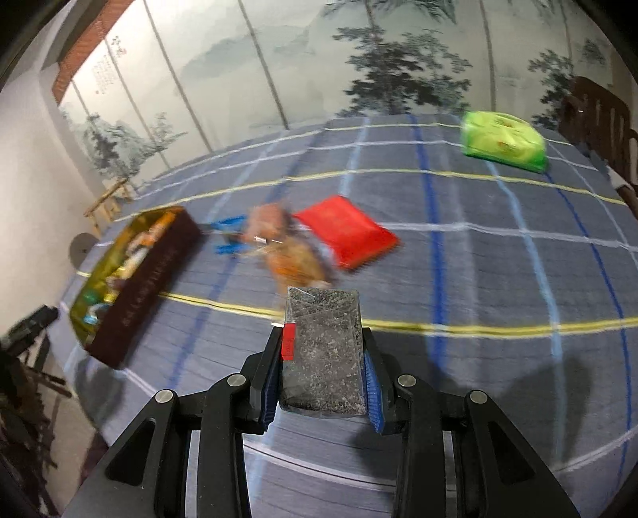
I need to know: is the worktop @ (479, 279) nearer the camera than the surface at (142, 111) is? Yep
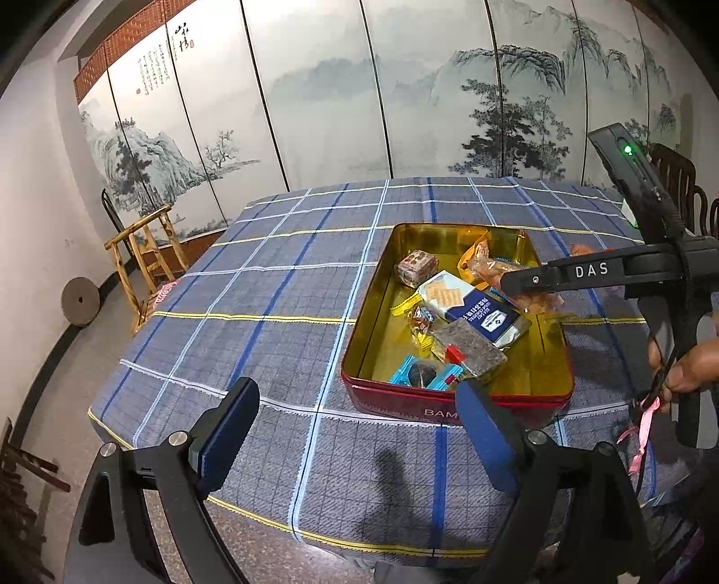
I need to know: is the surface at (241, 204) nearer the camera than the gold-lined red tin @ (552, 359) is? Nope
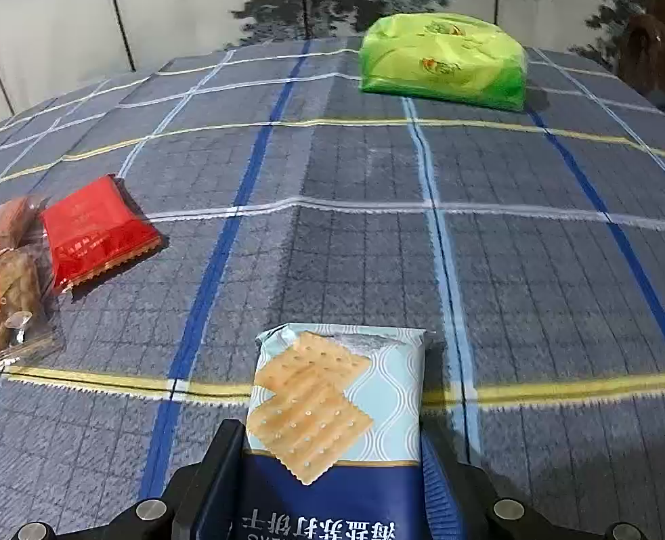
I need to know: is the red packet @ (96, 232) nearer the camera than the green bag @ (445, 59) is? Yep
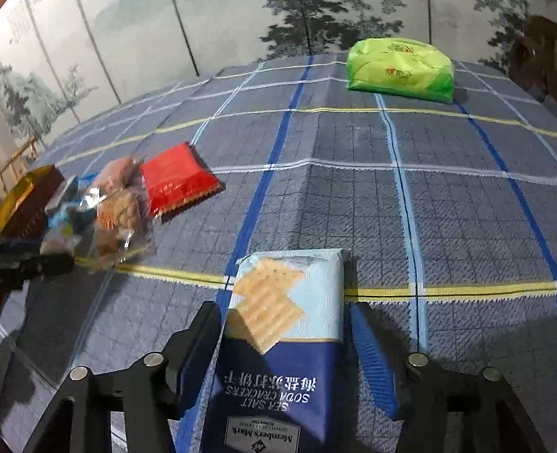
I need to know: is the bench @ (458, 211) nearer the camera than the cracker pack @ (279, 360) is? Nope
